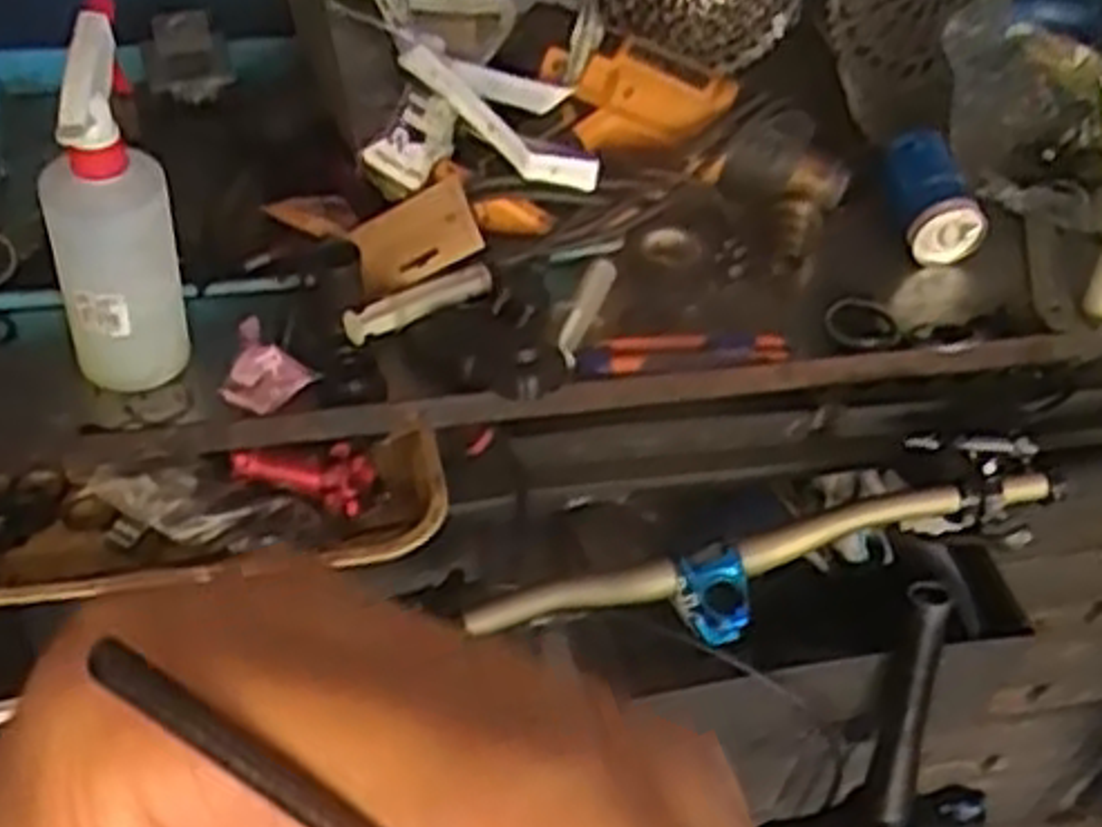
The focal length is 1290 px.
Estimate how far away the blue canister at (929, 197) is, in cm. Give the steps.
Edges: (899, 135), (962, 261)
Physical span ≈ 10.5 cm
Span in pixels = √((962 - 899)² + (261 - 135)²) = 141 px
Depth = focal length × physical span / span in pixels = 1290 × 10.5 / 141 = 96.1 cm
